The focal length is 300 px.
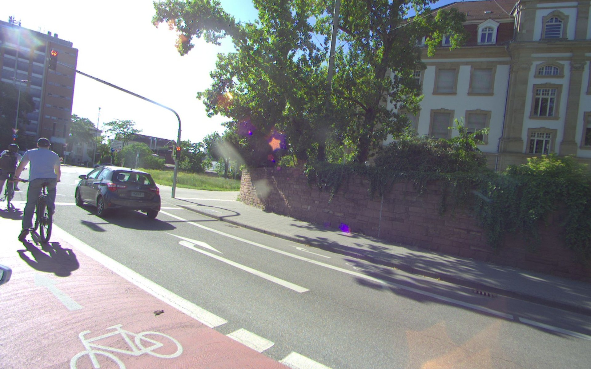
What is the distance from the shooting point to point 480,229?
914 cm

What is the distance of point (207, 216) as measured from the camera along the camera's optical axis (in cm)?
1306

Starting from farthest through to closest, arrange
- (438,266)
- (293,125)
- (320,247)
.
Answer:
(293,125), (320,247), (438,266)

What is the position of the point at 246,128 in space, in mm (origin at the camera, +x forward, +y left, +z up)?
(17927, 2977, 3620)

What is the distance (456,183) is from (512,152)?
21.6 meters

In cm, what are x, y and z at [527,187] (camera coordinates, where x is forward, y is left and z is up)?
(845, -642, 15)

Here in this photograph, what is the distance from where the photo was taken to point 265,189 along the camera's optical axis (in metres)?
17.7

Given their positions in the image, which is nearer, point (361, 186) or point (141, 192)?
point (141, 192)

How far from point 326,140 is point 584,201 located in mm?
8930

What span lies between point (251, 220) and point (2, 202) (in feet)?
25.3

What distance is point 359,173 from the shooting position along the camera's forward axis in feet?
39.0

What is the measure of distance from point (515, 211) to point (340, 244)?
4.98 meters

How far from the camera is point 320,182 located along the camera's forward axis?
13426mm

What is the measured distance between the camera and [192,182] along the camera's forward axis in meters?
31.0

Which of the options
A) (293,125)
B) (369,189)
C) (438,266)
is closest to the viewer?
(438,266)

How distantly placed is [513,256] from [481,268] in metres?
1.41

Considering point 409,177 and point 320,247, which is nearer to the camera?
point 320,247

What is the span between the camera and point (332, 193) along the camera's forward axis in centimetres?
1264

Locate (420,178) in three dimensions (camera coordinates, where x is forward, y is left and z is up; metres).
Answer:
(10.28, -4.17, 0.47)

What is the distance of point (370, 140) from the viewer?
56.9ft

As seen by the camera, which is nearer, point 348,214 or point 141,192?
point 141,192

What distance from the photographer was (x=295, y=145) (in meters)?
14.8

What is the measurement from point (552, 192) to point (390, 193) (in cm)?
448
